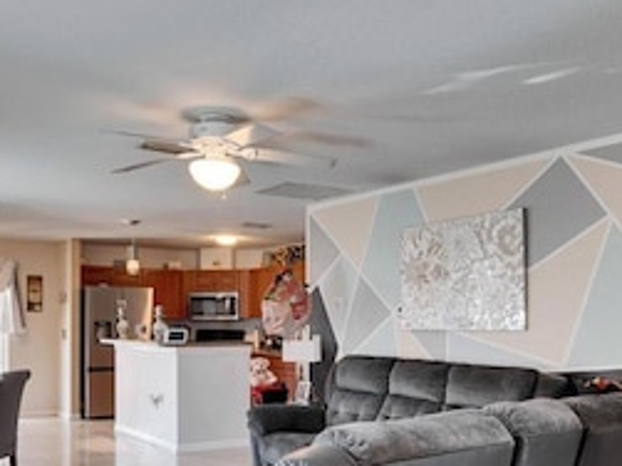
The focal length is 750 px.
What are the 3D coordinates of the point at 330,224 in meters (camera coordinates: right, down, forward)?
(0.18, -0.06, 6.74)

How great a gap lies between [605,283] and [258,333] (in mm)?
6471

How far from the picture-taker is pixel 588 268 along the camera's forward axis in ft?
14.8

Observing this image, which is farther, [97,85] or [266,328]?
[266,328]

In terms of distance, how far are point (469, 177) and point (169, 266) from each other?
664cm

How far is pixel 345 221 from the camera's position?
656cm

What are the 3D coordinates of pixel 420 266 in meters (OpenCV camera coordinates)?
(0.83, 0.27, 5.65)

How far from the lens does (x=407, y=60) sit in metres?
3.30

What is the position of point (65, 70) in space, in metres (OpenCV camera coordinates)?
(-1.07, -0.69, 3.42)

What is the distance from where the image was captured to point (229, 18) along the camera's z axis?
287cm

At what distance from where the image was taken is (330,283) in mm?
6681

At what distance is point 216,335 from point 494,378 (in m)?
6.44

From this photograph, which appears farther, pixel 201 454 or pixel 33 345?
pixel 33 345

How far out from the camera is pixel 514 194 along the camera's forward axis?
5.09m

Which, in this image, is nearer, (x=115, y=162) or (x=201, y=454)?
(x=115, y=162)

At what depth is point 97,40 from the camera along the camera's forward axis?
10.1 ft

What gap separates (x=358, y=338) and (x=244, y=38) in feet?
12.2

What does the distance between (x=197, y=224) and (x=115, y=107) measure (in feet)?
15.3

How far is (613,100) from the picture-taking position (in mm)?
3787

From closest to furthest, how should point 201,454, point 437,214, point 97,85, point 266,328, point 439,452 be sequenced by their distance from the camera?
point 439,452 < point 97,85 < point 437,214 < point 201,454 < point 266,328

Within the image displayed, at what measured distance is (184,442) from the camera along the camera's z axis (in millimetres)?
7211

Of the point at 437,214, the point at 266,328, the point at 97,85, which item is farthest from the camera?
the point at 266,328

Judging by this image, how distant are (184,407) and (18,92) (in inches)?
168
